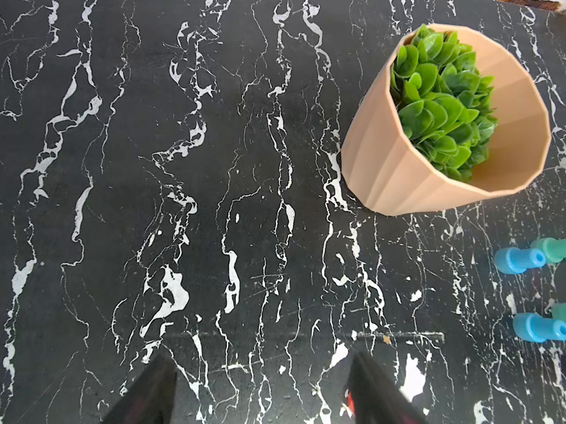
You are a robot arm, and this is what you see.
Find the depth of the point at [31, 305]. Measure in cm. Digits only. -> 23.1
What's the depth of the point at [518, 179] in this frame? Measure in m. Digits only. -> 0.224
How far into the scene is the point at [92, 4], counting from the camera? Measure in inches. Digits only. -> 12.1
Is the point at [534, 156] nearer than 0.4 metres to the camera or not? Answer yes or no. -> Yes
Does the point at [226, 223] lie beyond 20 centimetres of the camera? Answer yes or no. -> Yes
